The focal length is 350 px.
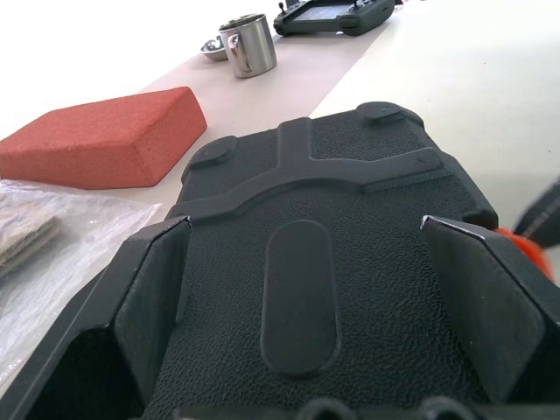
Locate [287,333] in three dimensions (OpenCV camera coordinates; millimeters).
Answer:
(1, 35, 98)

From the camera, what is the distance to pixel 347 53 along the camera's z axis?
0.451 metres

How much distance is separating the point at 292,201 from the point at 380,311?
6.4 cm

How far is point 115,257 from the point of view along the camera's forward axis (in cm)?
7.1

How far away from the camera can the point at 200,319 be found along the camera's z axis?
4.34 inches

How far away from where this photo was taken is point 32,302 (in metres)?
0.221

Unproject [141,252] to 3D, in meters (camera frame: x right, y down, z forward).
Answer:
(-0.029, 0.009, 0.072)

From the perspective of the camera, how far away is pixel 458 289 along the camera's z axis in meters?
0.082

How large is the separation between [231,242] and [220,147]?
8.5cm

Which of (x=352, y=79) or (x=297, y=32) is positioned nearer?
(x=352, y=79)

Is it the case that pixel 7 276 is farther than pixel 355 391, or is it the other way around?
pixel 7 276

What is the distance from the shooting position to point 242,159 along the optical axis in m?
0.191

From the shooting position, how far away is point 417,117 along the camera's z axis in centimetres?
17.5

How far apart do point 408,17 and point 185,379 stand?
0.575 meters

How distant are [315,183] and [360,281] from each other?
0.057m

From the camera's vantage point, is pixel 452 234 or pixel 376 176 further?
pixel 376 176

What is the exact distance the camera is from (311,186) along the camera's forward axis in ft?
0.495

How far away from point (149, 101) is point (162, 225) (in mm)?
296

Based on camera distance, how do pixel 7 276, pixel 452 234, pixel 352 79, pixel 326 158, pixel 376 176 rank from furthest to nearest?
pixel 352 79 → pixel 7 276 → pixel 326 158 → pixel 376 176 → pixel 452 234

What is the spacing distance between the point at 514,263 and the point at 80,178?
364 mm

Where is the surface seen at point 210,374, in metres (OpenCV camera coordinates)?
(-0.020, 0.045, 0.095)

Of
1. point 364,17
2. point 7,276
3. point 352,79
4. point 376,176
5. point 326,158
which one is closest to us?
point 376,176

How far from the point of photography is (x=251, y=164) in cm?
18.4
